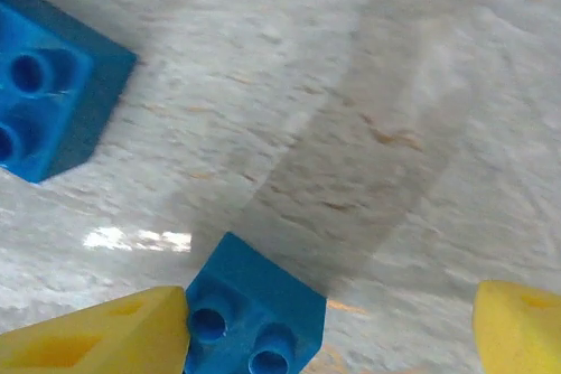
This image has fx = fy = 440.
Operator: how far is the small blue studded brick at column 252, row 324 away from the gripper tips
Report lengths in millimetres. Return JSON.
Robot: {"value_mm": 18}
